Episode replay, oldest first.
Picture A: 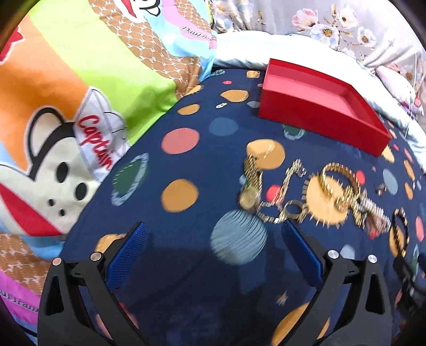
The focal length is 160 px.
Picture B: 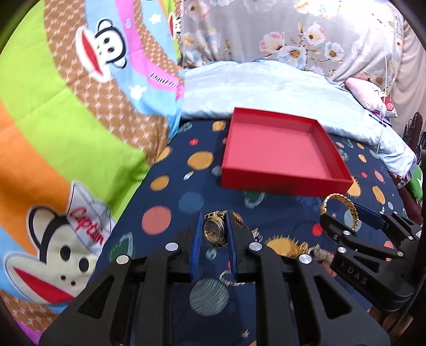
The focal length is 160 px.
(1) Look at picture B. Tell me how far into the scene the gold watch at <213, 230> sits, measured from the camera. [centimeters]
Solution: 11.6
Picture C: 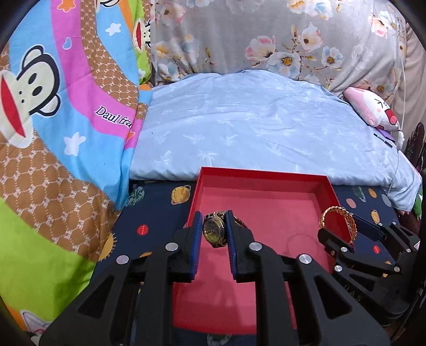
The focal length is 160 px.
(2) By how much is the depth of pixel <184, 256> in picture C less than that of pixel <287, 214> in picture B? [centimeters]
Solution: 16.6
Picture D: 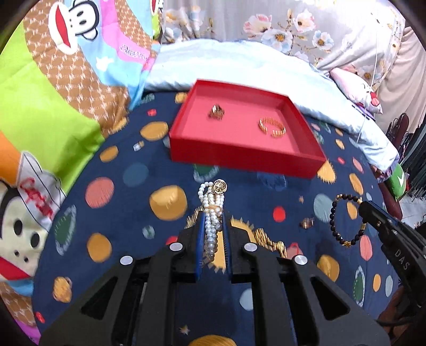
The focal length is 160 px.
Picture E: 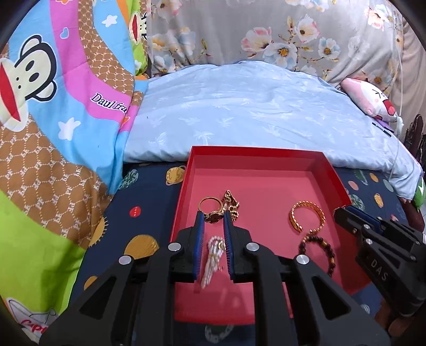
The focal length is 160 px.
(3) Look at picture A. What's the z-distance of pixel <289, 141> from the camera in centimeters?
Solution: 20.1
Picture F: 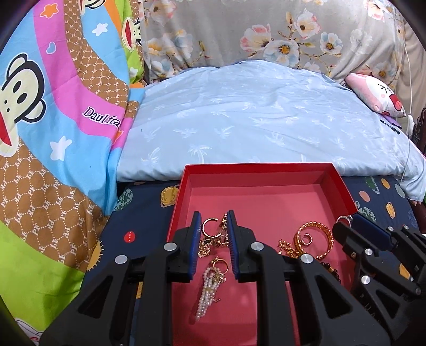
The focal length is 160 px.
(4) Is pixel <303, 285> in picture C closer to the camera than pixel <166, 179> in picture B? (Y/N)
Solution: Y
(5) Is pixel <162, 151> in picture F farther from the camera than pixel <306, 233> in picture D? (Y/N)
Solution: Y
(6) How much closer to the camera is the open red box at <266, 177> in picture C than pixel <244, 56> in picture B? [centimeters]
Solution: 65.4
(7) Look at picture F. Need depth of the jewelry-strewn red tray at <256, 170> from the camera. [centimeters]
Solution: 24.0
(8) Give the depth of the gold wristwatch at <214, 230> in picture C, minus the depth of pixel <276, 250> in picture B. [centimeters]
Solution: -8.4
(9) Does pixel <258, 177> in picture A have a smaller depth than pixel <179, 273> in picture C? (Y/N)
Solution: N
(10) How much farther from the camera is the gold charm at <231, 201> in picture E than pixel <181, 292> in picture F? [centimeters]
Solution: 7.9
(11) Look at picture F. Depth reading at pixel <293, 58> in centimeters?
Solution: 71.8
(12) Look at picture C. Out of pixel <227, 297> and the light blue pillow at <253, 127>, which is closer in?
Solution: pixel <227, 297>
